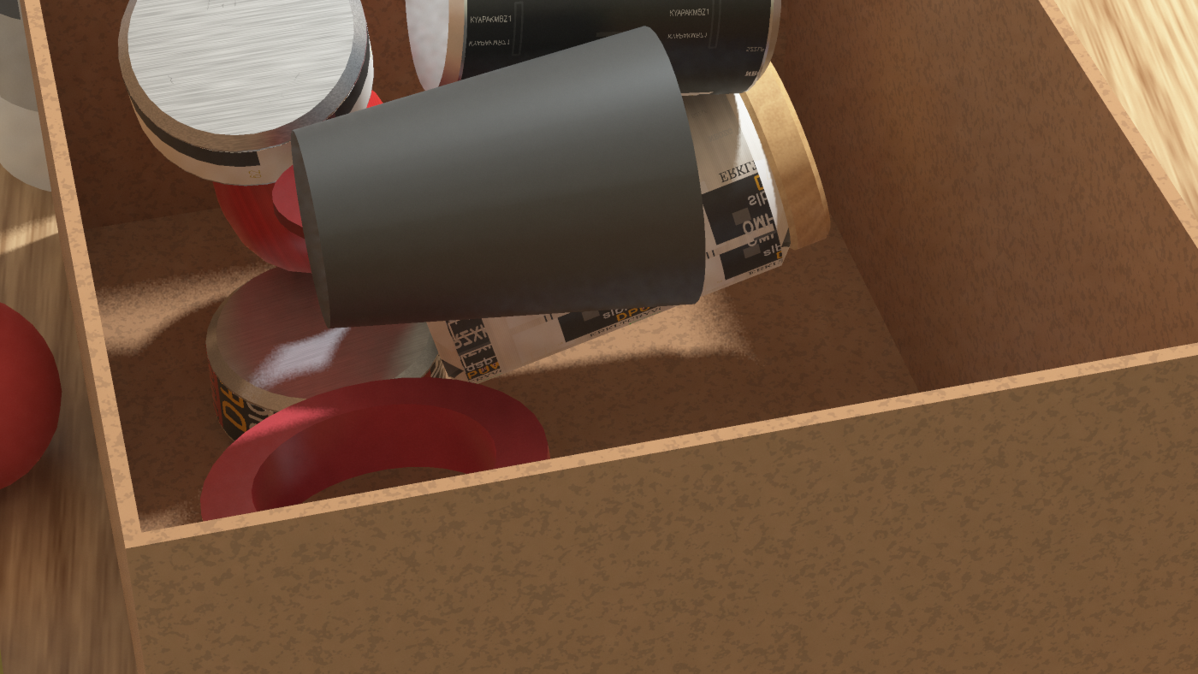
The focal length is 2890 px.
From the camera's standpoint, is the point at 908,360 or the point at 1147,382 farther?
the point at 908,360

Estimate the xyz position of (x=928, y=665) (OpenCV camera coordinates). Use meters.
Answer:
(0.092, 0.091, 0.805)

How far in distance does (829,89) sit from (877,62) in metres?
0.068

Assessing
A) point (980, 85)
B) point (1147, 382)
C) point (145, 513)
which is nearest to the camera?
point (1147, 382)

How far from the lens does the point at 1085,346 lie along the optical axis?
88.0cm

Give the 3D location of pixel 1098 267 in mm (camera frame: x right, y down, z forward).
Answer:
(148, -21, 858)

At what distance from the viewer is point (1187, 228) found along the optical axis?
78.8 centimetres

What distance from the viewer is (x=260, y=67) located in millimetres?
977

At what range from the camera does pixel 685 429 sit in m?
1.045

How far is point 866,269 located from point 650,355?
0.092 metres

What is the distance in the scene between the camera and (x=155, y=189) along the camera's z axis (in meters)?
1.128

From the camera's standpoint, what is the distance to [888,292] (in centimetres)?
107.7

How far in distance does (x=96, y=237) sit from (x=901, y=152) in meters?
0.320

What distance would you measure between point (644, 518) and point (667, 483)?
0.013 metres

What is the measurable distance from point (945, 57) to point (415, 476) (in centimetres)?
23.9

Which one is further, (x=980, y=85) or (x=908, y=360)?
(x=908, y=360)

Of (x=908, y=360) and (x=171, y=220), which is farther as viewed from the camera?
(x=171, y=220)

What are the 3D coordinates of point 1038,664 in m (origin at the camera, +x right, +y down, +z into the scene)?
(0.124, 0.092, 0.817)

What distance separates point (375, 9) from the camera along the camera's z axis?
1099 millimetres

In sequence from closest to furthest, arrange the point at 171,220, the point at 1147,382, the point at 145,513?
1. the point at 1147,382
2. the point at 145,513
3. the point at 171,220

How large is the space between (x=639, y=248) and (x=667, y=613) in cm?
13.0

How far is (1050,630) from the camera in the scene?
80.8 centimetres

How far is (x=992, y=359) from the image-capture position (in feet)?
3.184
